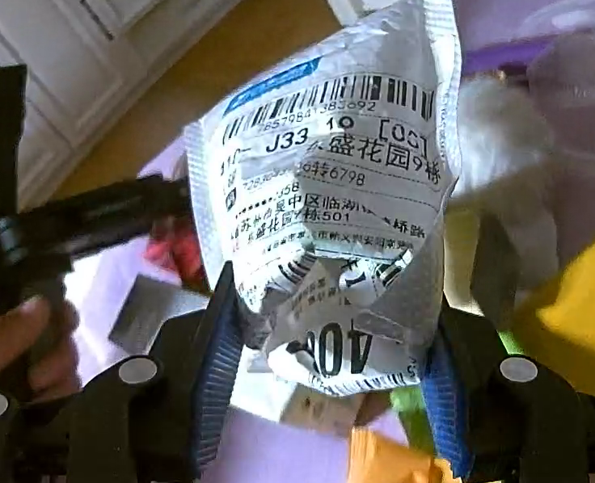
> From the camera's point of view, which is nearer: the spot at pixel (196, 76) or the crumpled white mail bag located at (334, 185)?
Of the spot at pixel (196, 76) and the crumpled white mail bag located at (334, 185), nearest the camera position is the crumpled white mail bag located at (334, 185).
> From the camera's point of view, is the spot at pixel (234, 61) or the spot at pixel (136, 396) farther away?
Of the pair the spot at pixel (136, 396) and the spot at pixel (234, 61), the one farther out is the spot at pixel (234, 61).
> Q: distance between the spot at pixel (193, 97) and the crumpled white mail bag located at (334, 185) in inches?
The distance separating the spot at pixel (193, 97) and the crumpled white mail bag located at (334, 185) is roughly 74.7 in.
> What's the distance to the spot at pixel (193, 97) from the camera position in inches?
The scene depth at the spot at pixel (193, 97) is 73.6 in.
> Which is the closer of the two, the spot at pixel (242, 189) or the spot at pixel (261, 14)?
Comparing how far the spot at pixel (242, 189) and the spot at pixel (261, 14) are from the camera, the nearer is the spot at pixel (242, 189).
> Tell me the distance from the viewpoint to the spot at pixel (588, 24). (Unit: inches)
The spot at pixel (588, 24) has a depth from the camera of 10.5 in.
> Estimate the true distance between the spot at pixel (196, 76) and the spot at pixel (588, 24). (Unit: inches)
The distance from the spot at pixel (196, 76) to the spot at pixel (588, 24) is 74.8 in.
